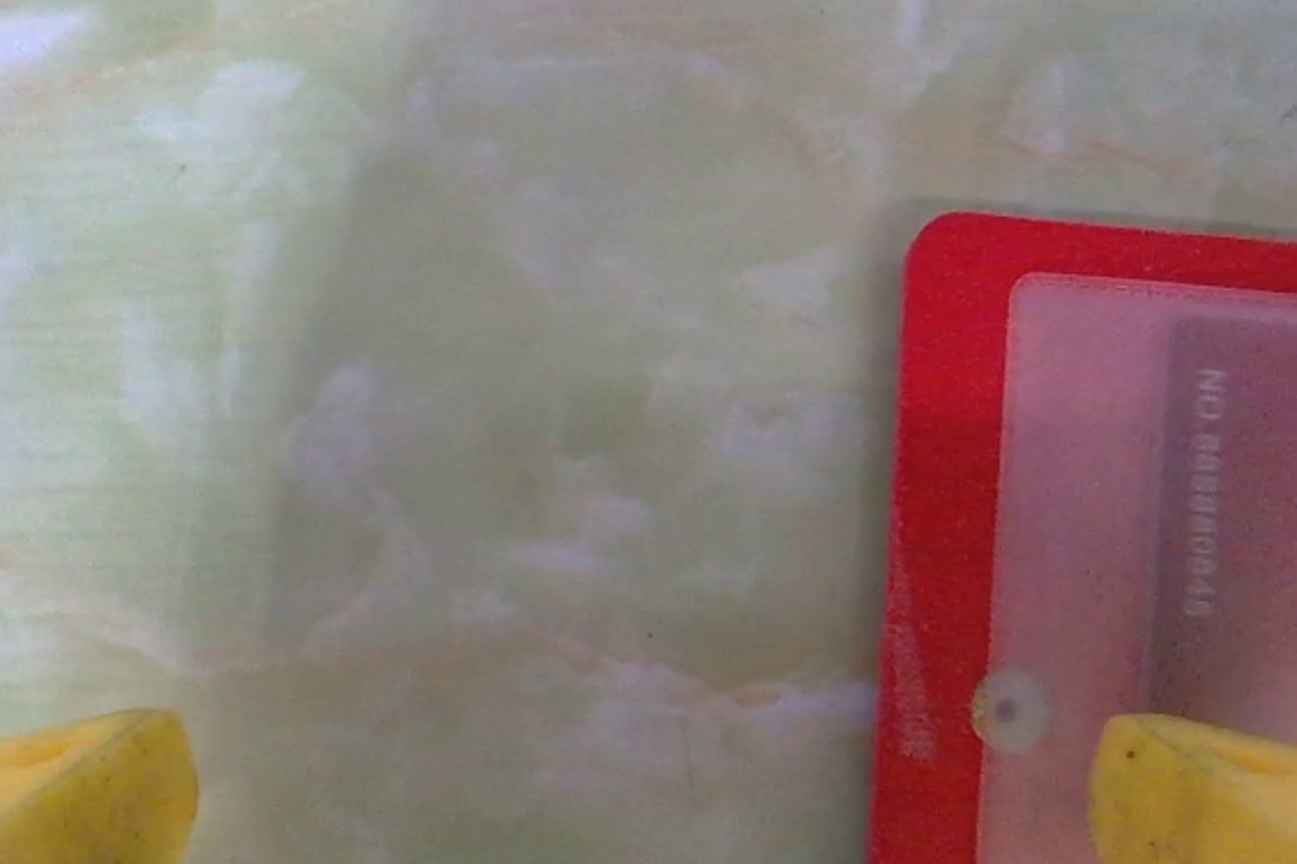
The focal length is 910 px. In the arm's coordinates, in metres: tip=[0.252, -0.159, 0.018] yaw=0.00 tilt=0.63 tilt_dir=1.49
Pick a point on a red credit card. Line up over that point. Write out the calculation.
Red credit card: pixel (1127, 524)
Going straight down, the gripper lands at: (636, 692)
Gap right in the image ≈ 0.058 m
Gap up in the image ≈ 0.019 m
Image right, in the arm's axes = (cos(yaw), sin(yaw)) = (cos(0.00), sin(0.00)) = (1.000, 0.000)
Image up, in the arm's axes = (-sin(yaw), cos(yaw)) = (0.000, 1.000)
Move = gap right × image right + gap up × image up = 0.058 × (1.000, 0.000) + 0.019 × (0.000, 1.000) = (0.058, 0.019) m
Target = tip + move = (0.252, -0.159) + (0.058, 0.019) = (0.310, -0.140) m
Distance to move = √(0.058² + 0.019²) = 0.061 m
Lined up already (within 0.02 m)? 0.061 ≥ 0.02, so no
